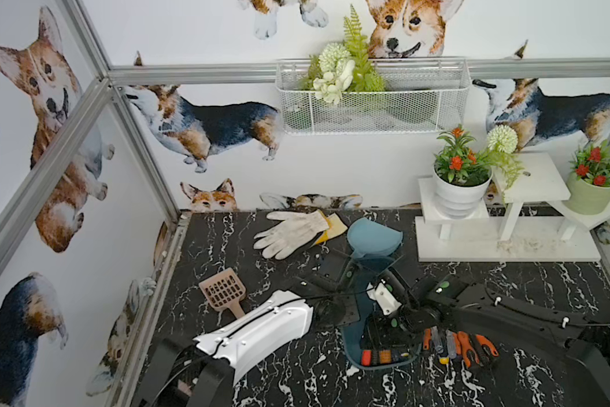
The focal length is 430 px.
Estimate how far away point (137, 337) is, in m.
1.038
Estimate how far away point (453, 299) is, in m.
0.636
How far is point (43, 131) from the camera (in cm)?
76.3
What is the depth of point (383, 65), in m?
0.942
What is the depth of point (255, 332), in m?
0.547
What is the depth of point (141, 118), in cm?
103.7
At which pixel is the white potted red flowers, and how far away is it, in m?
(461, 173), 0.888 m
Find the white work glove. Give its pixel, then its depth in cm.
(293, 230), 117.0 cm
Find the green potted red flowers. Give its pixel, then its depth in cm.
(596, 173), 93.3 cm
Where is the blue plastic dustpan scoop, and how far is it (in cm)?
(366, 238), 117.8 cm
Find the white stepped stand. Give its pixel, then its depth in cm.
(527, 215), 123.9 cm
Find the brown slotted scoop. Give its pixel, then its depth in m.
(225, 289), 1.072 m
